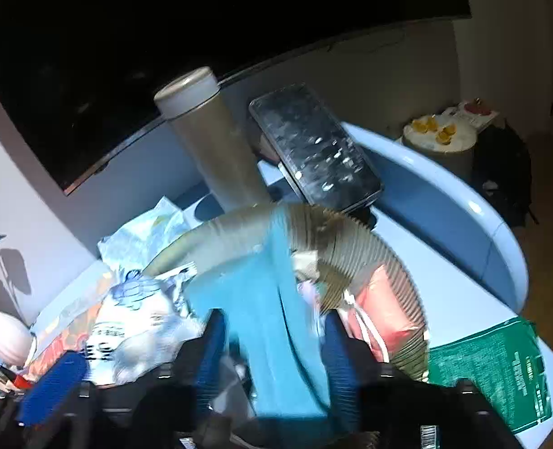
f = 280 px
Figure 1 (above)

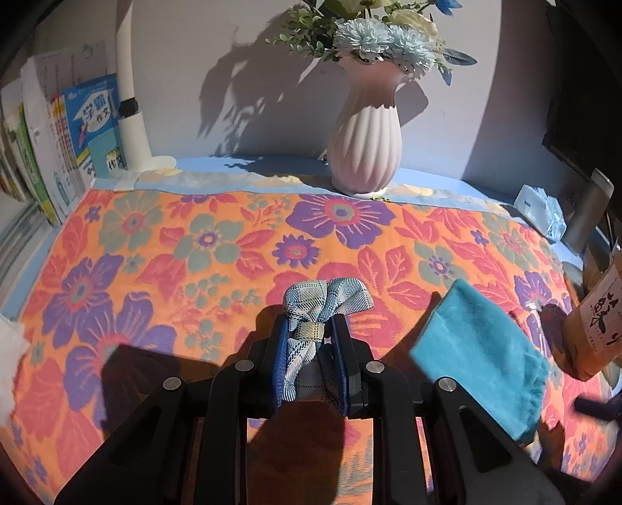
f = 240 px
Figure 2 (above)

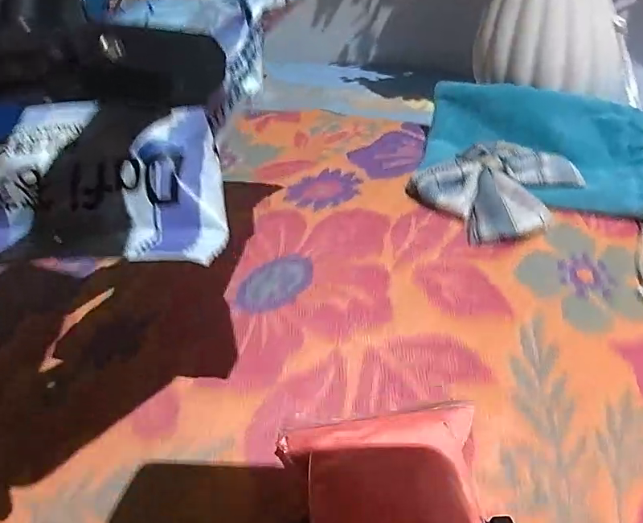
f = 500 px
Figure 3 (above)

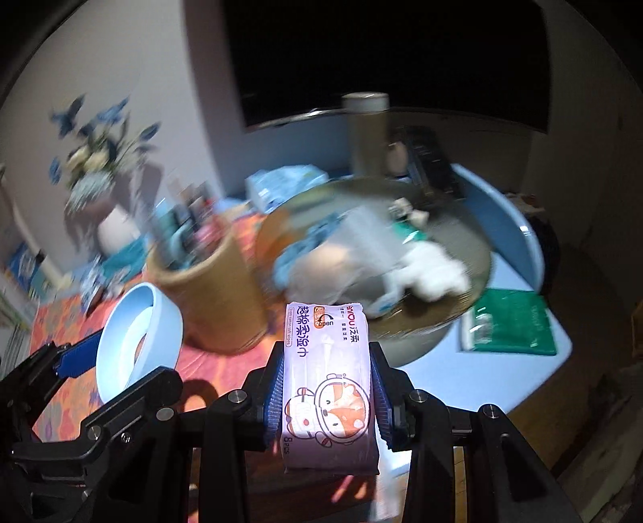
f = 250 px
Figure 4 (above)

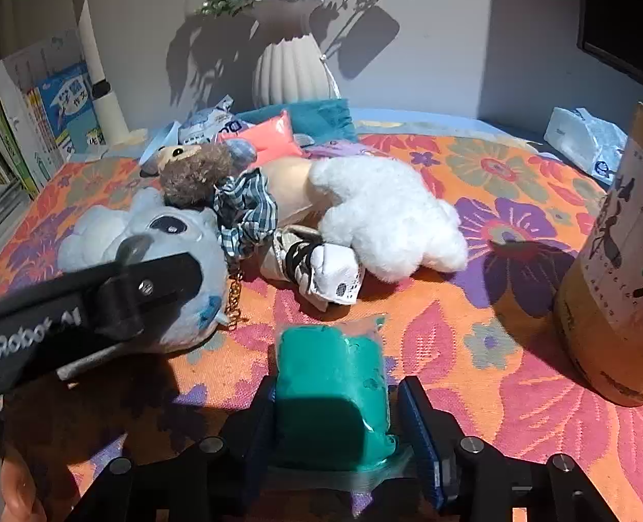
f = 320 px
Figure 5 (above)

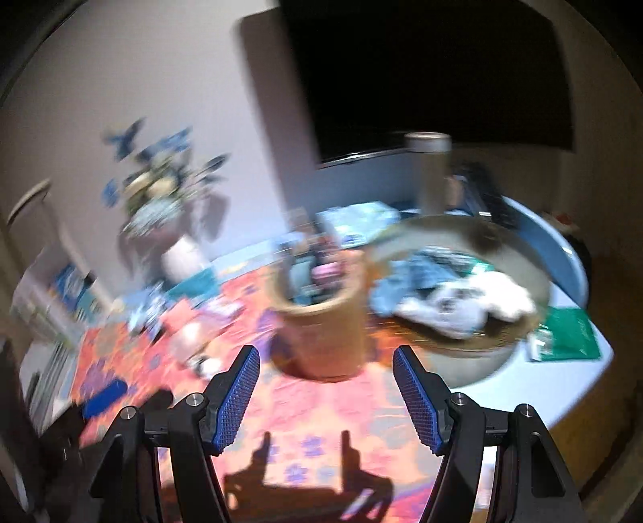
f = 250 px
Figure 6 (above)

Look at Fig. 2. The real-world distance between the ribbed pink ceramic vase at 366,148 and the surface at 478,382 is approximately 243 millimeters.
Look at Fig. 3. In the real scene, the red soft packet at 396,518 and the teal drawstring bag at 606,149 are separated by 234 millimeters, point to point.
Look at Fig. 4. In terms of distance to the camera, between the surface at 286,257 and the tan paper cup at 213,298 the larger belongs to the surface at 286,257.
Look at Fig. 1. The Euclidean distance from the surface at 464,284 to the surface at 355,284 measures 109 millimeters.
